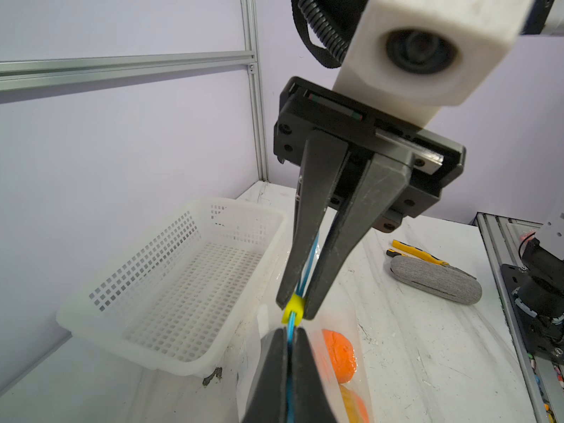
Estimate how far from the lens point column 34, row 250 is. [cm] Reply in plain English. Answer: It's about 39.6 cm away.
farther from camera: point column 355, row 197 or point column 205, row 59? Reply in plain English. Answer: point column 205, row 59
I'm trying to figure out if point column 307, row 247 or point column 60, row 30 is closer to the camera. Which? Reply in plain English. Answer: The closer one is point column 307, row 247.
